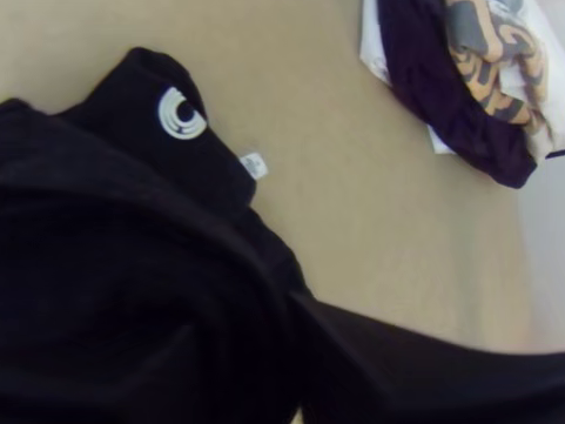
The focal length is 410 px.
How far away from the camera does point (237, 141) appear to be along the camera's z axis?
0.276 meters

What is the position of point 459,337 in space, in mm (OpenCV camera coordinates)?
(211, 149, 432)

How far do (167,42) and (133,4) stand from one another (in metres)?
0.038

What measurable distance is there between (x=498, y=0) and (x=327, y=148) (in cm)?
21.5

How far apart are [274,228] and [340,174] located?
83 mm

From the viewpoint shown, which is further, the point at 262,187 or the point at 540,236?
the point at 540,236

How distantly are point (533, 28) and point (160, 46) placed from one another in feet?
1.184

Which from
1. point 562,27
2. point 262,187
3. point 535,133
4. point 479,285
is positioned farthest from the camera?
point 562,27

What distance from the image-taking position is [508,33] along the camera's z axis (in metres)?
0.285

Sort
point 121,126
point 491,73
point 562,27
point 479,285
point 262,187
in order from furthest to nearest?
point 562,27
point 479,285
point 491,73
point 262,187
point 121,126

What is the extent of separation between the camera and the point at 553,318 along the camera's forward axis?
1180 millimetres

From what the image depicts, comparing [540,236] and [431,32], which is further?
[540,236]

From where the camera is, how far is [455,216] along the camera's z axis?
17.39 inches

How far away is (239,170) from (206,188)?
0.024 metres

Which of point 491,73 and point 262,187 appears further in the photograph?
point 491,73

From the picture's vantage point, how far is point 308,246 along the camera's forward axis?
30.3 cm

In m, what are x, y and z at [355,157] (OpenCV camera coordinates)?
(0.063, -0.046, 0.346)

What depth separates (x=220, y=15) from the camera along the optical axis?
277 mm

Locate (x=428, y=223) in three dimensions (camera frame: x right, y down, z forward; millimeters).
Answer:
(152, 13, 404)

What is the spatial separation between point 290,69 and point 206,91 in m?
0.083

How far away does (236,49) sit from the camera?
0.283m

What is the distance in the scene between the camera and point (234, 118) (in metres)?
0.276

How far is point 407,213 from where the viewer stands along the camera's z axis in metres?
0.384
